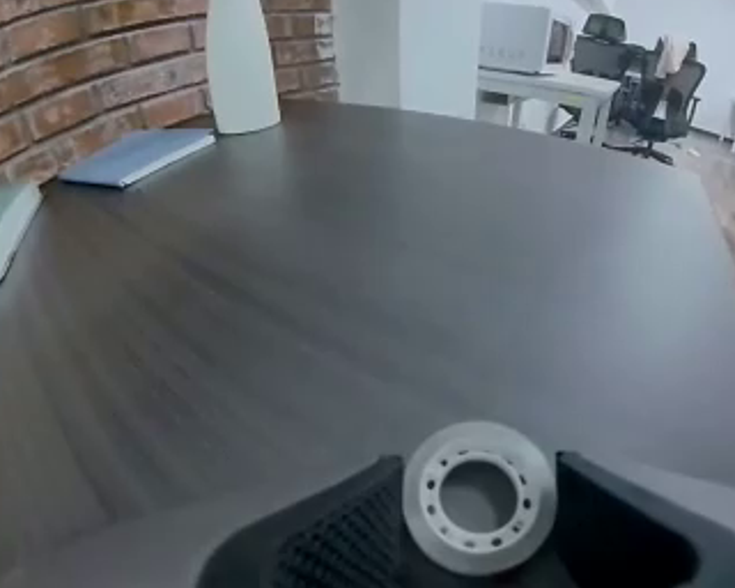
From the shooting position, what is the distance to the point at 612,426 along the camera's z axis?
3.90 inches

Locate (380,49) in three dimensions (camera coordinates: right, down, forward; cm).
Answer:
(-0.2, -52.2, 67.2)

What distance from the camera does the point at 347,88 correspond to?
77.5 cm

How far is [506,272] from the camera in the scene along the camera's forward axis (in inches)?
6.97

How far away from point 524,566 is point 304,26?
2.912 ft

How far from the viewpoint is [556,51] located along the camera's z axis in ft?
3.28

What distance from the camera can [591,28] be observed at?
174.9cm

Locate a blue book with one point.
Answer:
(134,159)

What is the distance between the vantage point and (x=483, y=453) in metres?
0.09

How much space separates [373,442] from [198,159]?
390mm

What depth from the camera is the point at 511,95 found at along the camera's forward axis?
1128mm

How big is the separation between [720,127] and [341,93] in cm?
547.1

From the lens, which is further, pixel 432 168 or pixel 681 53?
pixel 681 53

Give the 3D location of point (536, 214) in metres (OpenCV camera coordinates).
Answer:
(0.118, -0.059, 0.225)

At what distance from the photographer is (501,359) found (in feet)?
0.43

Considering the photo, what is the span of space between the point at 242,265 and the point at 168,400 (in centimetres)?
9.1

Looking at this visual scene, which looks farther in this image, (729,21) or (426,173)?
(729,21)

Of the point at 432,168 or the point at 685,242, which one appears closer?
the point at 685,242
